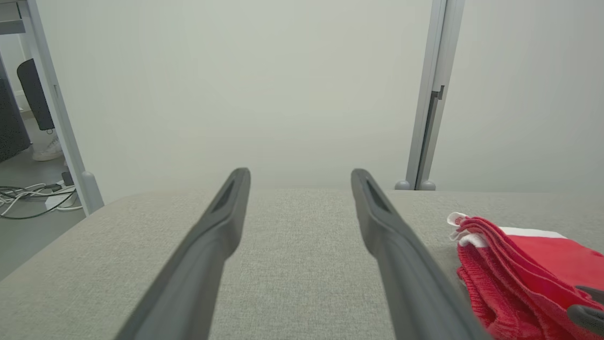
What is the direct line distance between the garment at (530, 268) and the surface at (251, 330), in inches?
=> They're about 8.9 in apart.
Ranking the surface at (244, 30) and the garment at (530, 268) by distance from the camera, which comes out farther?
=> The surface at (244, 30) is the farther one.
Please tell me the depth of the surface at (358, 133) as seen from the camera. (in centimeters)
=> Approximately 70.4 cm.
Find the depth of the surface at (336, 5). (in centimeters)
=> That's 58.1 cm.
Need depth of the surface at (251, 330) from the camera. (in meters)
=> It's roughly 0.232 m from the lens.
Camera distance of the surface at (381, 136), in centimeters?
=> About 70.0 cm.
